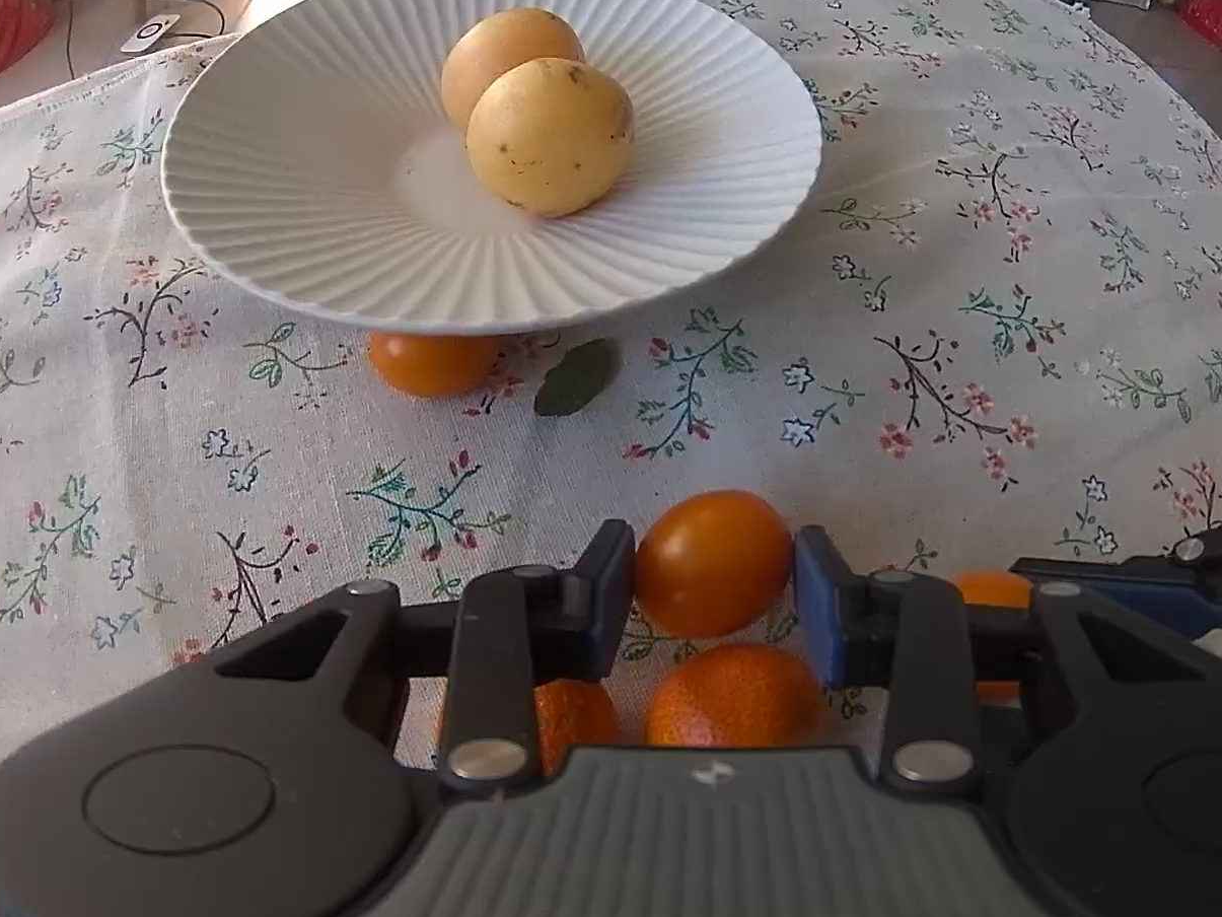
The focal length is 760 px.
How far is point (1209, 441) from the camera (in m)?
0.24
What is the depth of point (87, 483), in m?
0.16
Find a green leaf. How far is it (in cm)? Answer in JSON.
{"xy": [579, 378], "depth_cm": 21.3}
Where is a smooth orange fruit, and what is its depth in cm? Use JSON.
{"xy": [713, 576], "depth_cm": 14.3}
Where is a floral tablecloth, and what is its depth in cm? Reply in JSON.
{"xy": [1040, 282], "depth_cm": 26.9}
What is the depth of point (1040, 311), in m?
0.26
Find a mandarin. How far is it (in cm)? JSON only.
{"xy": [733, 698], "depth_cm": 13.9}
